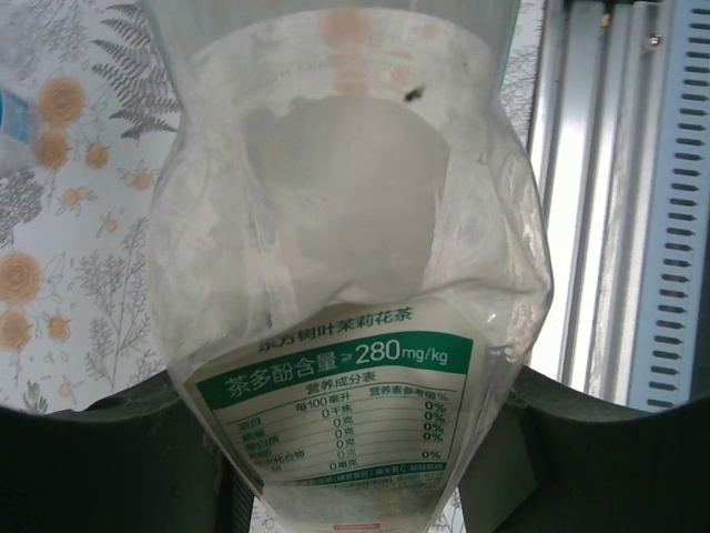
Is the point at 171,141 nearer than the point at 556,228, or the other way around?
the point at 556,228

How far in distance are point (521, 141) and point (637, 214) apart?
98mm

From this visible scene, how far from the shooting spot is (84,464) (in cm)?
5.1

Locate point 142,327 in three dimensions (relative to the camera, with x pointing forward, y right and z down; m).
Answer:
(0.334, -0.161, 0.046)

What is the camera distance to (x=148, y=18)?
0.347 m

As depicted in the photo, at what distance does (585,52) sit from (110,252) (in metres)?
0.395

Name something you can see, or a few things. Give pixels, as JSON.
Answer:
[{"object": "slim bottle", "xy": [344, 277]}]

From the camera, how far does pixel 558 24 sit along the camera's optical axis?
1.070ft

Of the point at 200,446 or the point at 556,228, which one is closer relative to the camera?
the point at 200,446

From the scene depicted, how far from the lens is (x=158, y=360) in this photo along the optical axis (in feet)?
1.088

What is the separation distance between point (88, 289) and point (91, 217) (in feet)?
0.188

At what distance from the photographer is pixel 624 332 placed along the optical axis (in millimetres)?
308

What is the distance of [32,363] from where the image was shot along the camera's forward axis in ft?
1.112

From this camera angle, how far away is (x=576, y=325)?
0.311m

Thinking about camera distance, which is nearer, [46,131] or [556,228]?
[556,228]

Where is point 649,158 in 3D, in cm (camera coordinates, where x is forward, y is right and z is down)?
(31.5, 21.9, -8.0)

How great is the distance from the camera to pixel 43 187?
0.348 metres

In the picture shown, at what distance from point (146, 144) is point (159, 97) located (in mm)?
40
